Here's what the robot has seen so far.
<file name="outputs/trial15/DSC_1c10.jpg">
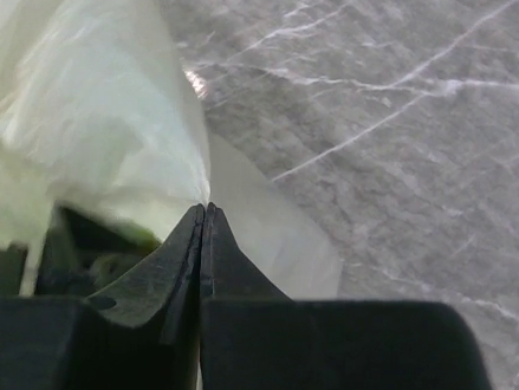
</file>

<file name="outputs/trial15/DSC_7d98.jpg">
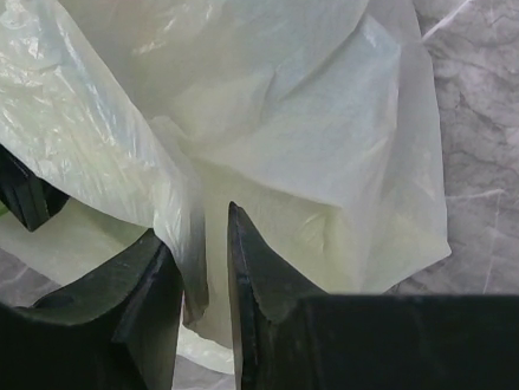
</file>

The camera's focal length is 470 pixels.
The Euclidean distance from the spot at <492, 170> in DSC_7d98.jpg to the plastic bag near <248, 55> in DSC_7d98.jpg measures 13.7 cm.
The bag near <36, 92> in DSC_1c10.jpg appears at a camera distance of 23.7 cm.
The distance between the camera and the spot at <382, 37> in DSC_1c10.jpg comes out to 38.2 cm.
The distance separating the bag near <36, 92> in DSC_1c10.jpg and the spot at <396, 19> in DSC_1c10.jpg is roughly 28.9 cm.
